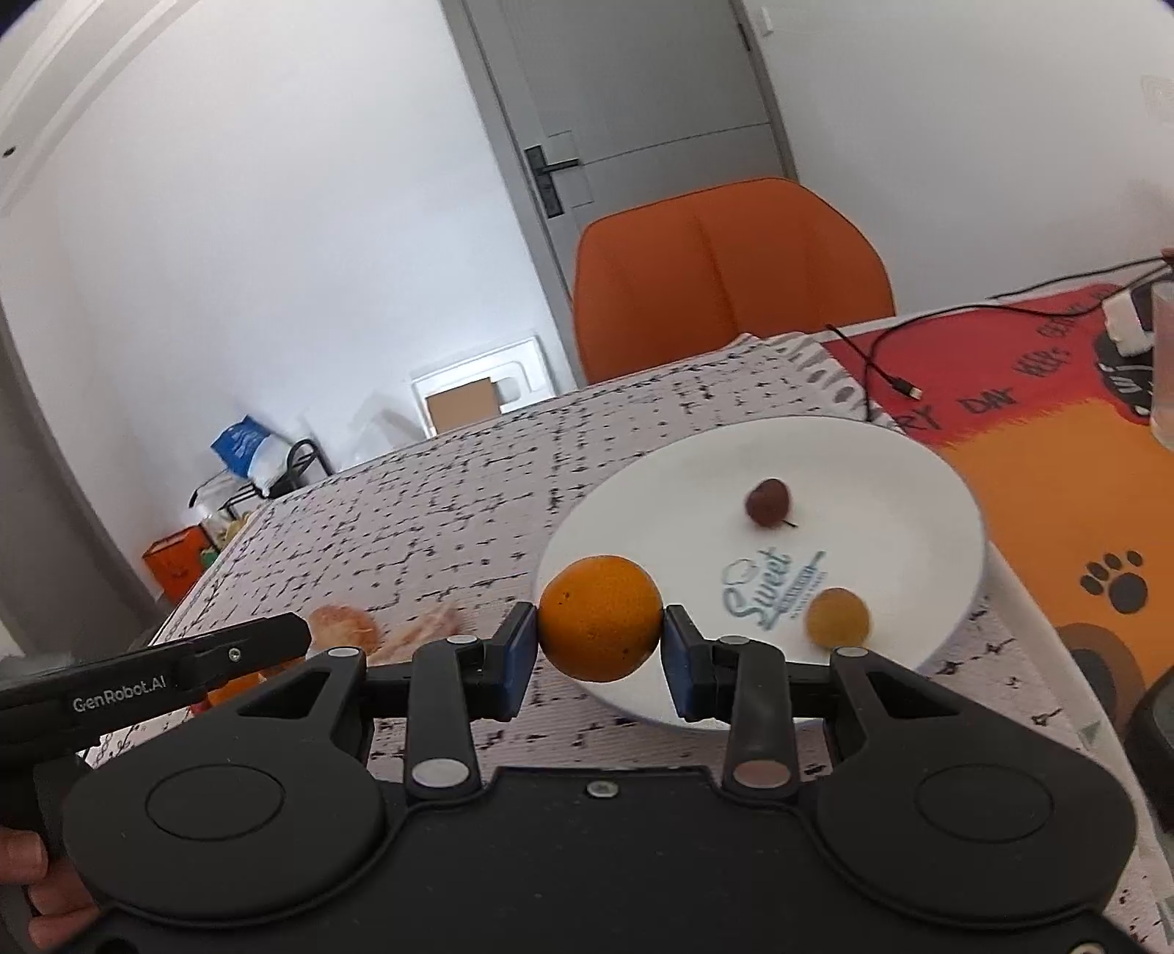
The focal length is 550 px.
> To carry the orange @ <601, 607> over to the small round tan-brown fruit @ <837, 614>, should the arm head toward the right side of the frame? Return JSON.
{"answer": "yes"}
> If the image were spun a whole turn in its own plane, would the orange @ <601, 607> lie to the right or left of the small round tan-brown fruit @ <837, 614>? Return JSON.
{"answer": "left"}
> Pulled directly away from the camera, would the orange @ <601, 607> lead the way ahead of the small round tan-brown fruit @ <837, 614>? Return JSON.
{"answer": "no"}
